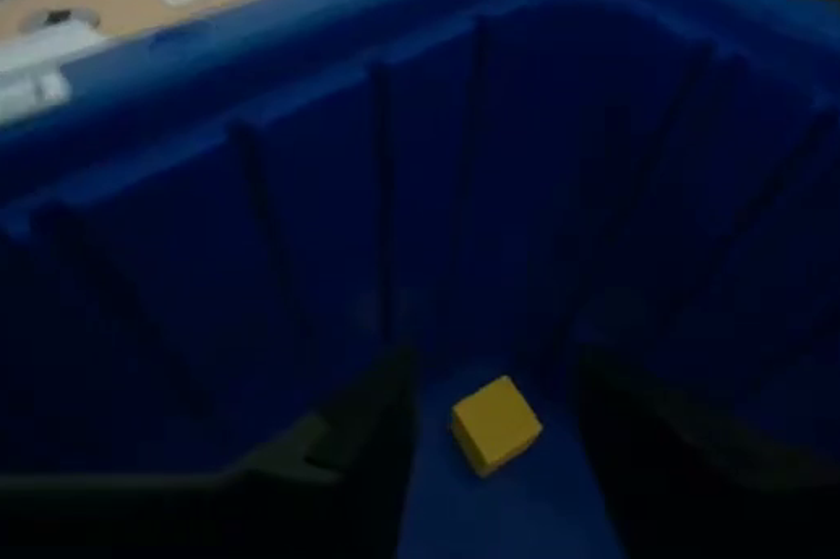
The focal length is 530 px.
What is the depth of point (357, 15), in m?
0.119
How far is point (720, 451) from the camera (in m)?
0.063
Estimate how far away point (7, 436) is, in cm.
12.2
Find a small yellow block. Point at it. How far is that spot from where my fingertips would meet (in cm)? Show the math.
Where the fingertips would meet: at (501, 363), depth ≈ 11.0 cm
Small yellow block: at (493, 426), depth ≈ 23.6 cm
Forward = object depth - fingertip depth = 23.6 - 11.0 = 12.6 cm
Right of the fingertips ≈ 0.8 cm
Down from the fingertips ≈ 5.1 cm
Distance = √(forward² + right² + down²) = √(12.6² + 0.8² + 5.1²) = 13.6 cm
